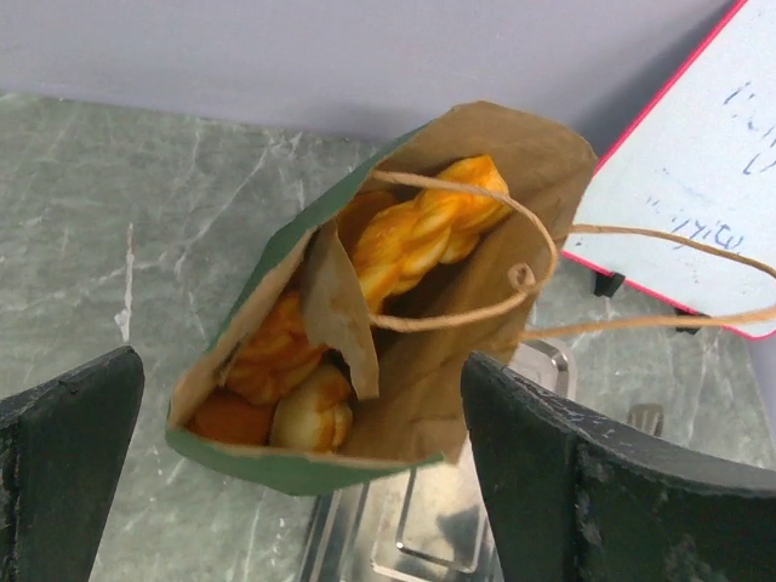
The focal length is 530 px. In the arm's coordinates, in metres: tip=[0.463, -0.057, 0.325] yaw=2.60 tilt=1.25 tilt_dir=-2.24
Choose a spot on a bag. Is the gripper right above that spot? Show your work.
Bag: at (418, 393)
Spot straight below the gripper: (176, 433)
Gap right in the image ~ 0.095 m
Gap up in the image ~ 0.008 m
Image right, in the arm's axes = (cos(yaw), sin(yaw)) = (cos(2.60), sin(2.60)) = (-0.857, 0.516)
Image up, in the arm's axes = (-sin(yaw), cos(yaw)) = (-0.516, -0.857)
Move = gap right * image right + gap up * image up = 0.095 * (-0.857, 0.516) + 0.008 * (-0.516, -0.857) = (-0.086, 0.042) m
New position = tip + move = (0.463, -0.057) + (-0.086, 0.042) = (0.377, -0.015) m
Distance to move = sqrt((-0.086)**2 + 0.042**2) = 0.096 m
Lined up (within 0.02 m)? 0.096 >= 0.02, so no
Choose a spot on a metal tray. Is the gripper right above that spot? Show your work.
Metal tray: at (401, 526)
Spot straight below the gripper: (176, 433)
Gap right in the image ~ 0.207 m
Gap up in the image ~ -0.075 m
Image right, in the arm's axes = (cos(yaw), sin(yaw)) = (cos(2.60), sin(2.60)) = (-0.857, 0.516)
Image up, in the arm's axes = (-sin(yaw), cos(yaw)) = (-0.516, -0.857)
Move = gap right * image right + gap up * image up = 0.207 * (-0.857, 0.516) + (-0.075) * (-0.516, -0.857) = (-0.139, 0.171) m
New position = tip + move = (0.463, -0.057) + (-0.139, 0.171) = (0.324, 0.114) m
Distance to move = sqrt((-0.139)**2 + 0.171**2) = 0.220 m
Lined up (within 0.02 m)? 0.220 >= 0.02, so no
